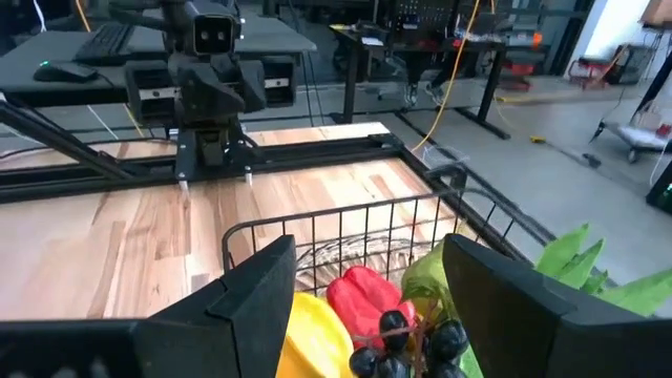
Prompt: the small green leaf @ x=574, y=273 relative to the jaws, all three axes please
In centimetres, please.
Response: 17.8 to the right, 10.7 down, 14.0 forward

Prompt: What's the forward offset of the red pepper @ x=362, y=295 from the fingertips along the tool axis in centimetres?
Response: 14.8

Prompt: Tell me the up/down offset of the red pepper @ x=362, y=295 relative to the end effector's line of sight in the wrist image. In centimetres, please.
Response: 13.4 down

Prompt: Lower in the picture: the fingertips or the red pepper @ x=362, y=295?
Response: the red pepper @ x=362, y=295

